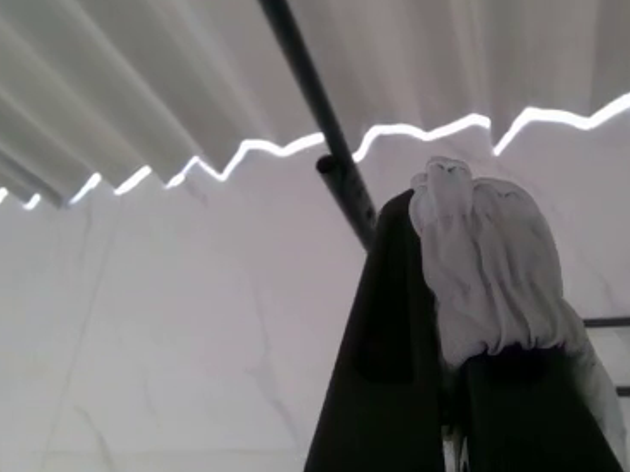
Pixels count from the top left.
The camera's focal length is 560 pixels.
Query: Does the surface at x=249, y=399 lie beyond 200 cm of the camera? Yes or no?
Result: No.
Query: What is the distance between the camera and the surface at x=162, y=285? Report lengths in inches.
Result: 61.0
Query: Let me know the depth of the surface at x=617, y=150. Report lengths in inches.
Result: 50.4
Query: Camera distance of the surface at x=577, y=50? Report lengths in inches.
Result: 45.8
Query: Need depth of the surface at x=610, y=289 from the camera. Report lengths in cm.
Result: 113.5
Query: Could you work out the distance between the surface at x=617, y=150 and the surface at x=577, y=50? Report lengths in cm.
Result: 28.4
